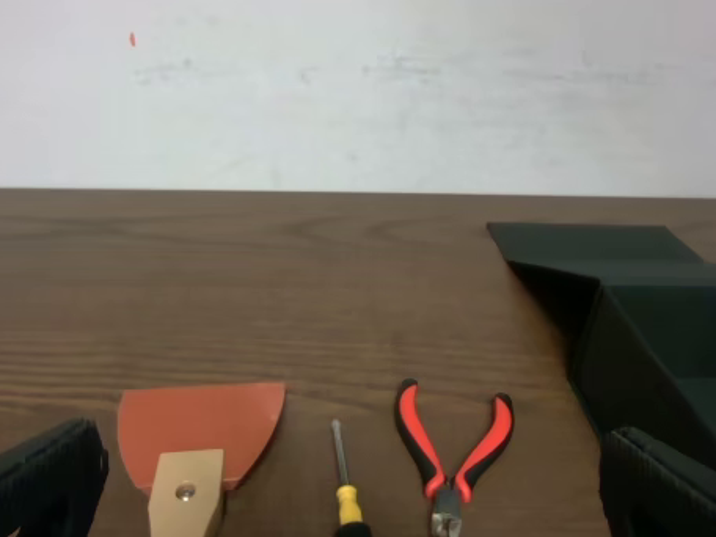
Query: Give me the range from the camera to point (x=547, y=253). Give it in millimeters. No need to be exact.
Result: 504 mm
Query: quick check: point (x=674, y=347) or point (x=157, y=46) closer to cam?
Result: point (x=674, y=347)
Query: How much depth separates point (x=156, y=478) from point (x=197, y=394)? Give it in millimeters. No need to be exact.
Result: 56 mm
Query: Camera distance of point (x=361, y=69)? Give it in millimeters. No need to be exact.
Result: 601 mm
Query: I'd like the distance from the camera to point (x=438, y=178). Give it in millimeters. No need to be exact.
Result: 658 mm
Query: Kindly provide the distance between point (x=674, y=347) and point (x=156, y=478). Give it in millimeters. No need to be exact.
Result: 333 mm
